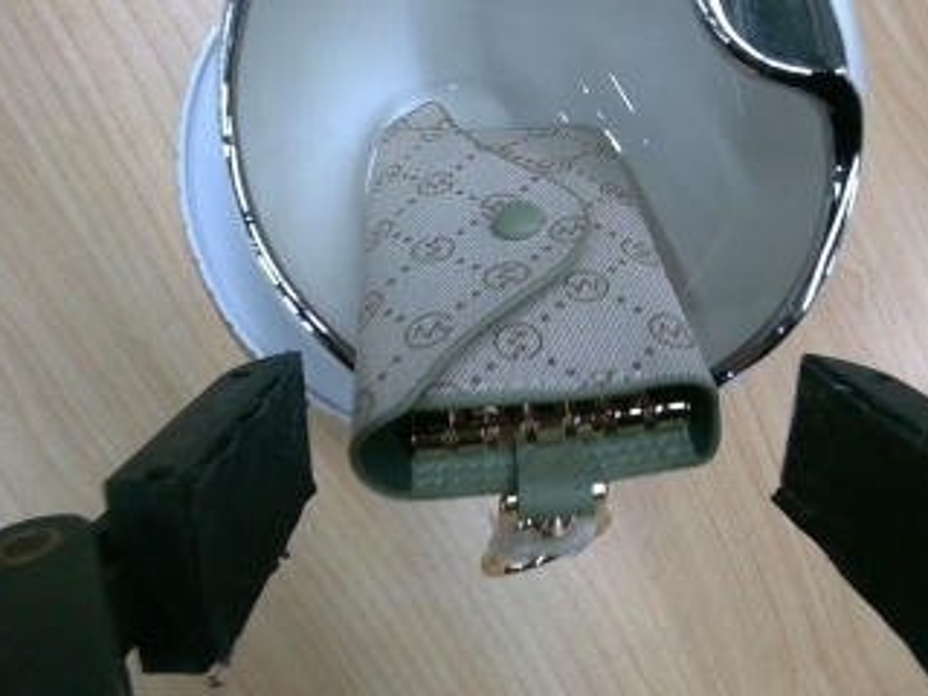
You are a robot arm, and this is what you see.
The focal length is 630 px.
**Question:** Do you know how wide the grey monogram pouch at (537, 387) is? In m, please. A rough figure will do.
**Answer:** 0.06 m

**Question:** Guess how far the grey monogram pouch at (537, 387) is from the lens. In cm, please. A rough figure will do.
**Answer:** 10 cm

